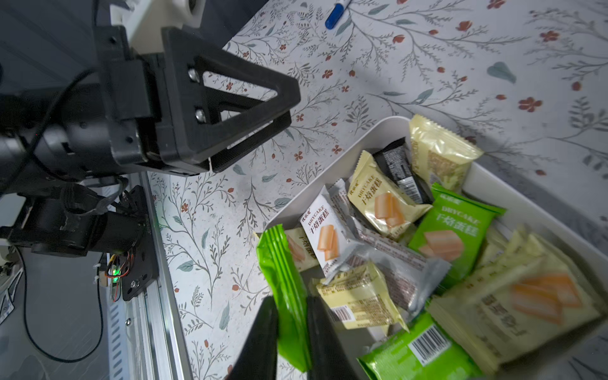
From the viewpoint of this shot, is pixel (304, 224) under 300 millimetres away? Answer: yep
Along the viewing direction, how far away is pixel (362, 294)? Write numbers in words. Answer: one hundred seventy-five millimetres
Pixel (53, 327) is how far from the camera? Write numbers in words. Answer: three hundred eighty-nine millimetres
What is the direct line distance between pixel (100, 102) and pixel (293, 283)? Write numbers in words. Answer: one hundred forty-one millimetres
